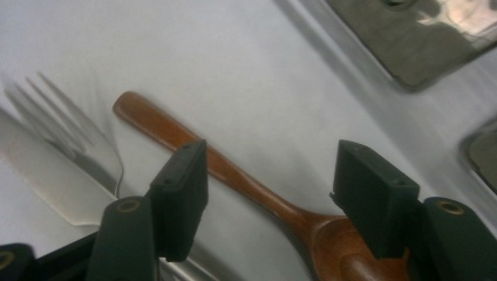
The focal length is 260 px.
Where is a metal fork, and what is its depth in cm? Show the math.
Position in the image: (59, 122)
Edges: (56, 148), (86, 117)
Span in the image = sqrt((86 - 56)**2 + (148 - 117)**2) = 43 px
Real span ~ 2.1 cm
Depth = focal length * real span / span in the image = 260 * 2.1 / 43 = 12.7 cm
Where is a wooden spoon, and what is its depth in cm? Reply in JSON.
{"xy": [342, 260], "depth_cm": 11.9}
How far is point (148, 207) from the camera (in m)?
0.061
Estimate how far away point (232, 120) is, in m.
0.135
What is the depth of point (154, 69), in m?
0.141
